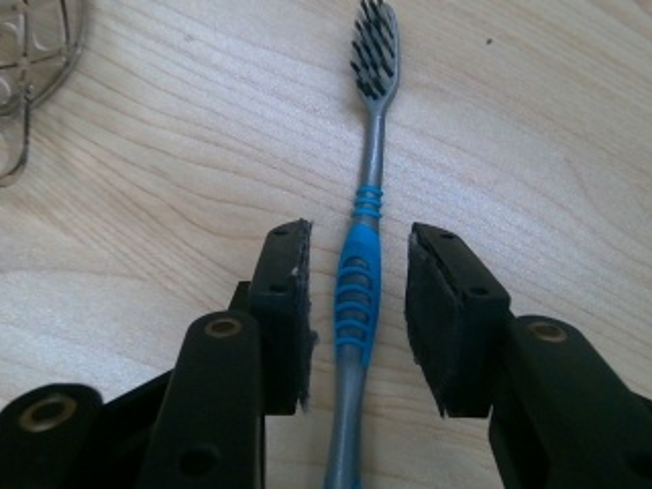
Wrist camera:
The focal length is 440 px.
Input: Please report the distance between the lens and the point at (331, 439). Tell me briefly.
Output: The point at (331, 439) has a depth from the camera of 12.4 centimeters.
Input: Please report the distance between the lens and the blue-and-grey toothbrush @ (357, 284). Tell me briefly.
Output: The blue-and-grey toothbrush @ (357, 284) has a depth from the camera of 12.1 centimeters.
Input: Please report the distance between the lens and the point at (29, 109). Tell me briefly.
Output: The point at (29, 109) has a depth from the camera of 12.9 centimeters.
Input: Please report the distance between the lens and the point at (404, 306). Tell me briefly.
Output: The point at (404, 306) has a depth from the camera of 13.0 centimeters.
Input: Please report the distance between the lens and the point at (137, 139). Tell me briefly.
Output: The point at (137, 139) has a depth from the camera of 13.3 centimeters.
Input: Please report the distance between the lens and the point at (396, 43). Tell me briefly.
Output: The point at (396, 43) has a depth from the camera of 13.5 centimeters.
